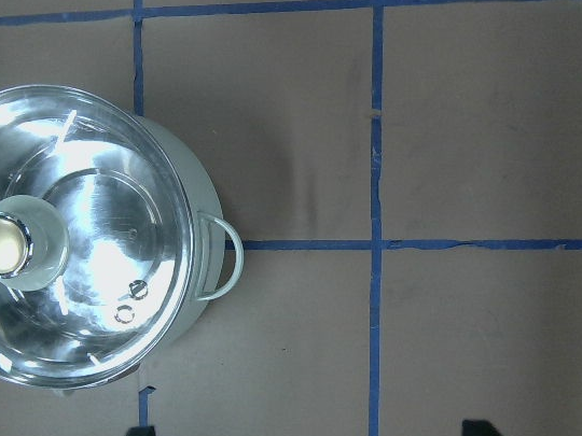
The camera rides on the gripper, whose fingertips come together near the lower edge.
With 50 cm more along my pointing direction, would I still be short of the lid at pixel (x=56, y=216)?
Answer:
No
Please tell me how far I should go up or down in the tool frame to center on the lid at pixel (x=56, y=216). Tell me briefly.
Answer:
It's 61 mm up.
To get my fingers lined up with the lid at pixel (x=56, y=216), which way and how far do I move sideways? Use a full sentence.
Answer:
The lateral shift required before the jaws line up with the lid at pixel (x=56, y=216) is 170 mm left.
